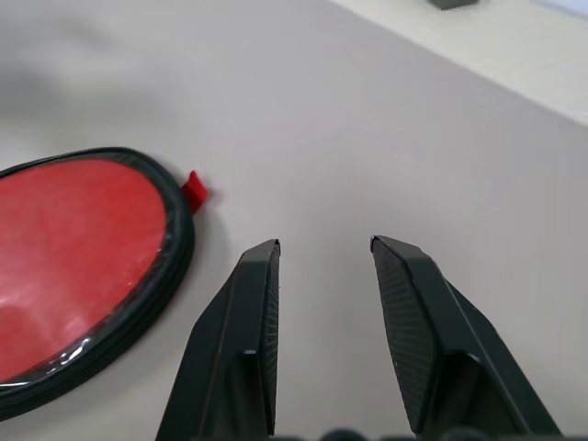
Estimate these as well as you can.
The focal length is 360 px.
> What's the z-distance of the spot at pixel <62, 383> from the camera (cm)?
18.2 centimeters
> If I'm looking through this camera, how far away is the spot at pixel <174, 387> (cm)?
5.8 centimeters
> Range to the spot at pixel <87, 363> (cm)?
18.7 centimeters
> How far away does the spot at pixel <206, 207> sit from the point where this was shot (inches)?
10.2 inches
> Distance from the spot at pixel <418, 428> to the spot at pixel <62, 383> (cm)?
18.5 centimeters
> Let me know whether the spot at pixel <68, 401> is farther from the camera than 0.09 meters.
yes
